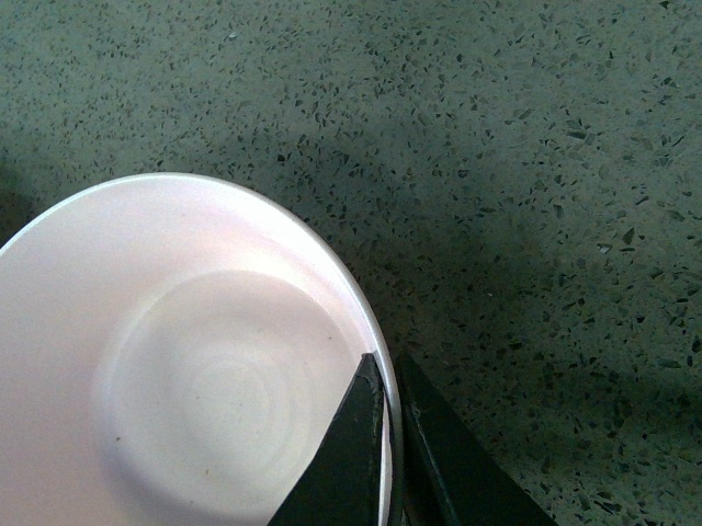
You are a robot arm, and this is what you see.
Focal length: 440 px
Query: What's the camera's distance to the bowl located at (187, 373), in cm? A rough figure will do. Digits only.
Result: 14
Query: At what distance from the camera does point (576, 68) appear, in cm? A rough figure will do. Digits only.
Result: 13
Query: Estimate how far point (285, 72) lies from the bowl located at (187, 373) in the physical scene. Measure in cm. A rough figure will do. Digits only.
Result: 11
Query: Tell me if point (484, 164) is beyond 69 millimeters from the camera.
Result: yes
